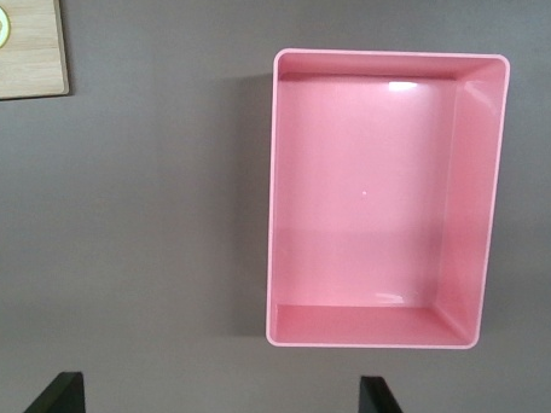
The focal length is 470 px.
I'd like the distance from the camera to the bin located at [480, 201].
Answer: 530 mm.
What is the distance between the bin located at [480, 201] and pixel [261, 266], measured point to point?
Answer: 273 mm.
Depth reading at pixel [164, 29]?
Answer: 558 mm.
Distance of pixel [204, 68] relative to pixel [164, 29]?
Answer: 65 mm.
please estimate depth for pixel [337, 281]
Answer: 618 mm.
